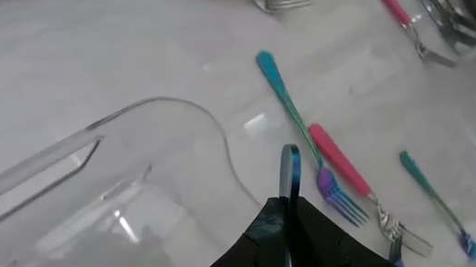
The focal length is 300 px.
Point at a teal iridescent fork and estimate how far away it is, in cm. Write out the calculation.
Pixel: (339, 200)
Endpoints: (256, 58), (357, 226)
Apparent size = √((357 − 256)² + (226 − 58)²) = 196 px
Actual size ≈ 20.5 cm
Distance = focal length × actual size ÷ apparent size = 300 × 20.5 ÷ 196 = 31.4 cm
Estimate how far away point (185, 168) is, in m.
0.245
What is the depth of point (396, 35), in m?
0.444
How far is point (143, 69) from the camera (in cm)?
25.0
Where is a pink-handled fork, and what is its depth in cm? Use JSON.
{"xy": [392, 228], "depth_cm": 33.4}
